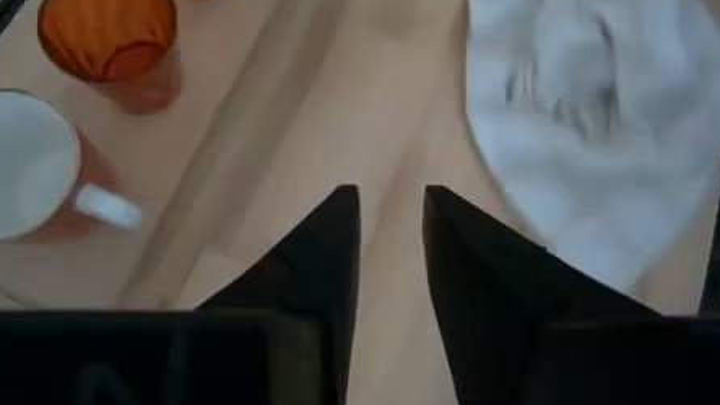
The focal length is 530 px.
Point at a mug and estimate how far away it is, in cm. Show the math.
Pixel: (4, 160)
Endpoints: (18, 92), (29, 231)
Size in the image = √((29 - 18)² + (231 - 92)²) = 139 px
Physical size ≈ 8.5 cm
Distance from the camera = focal length × physical size / size in the image = 530 × 8.5 / 139 = 32.4 cm
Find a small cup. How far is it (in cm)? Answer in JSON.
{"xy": [109, 7], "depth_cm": 38.4}
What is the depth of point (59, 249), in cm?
40.5
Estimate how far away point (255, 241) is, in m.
0.47
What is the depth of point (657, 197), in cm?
54.1
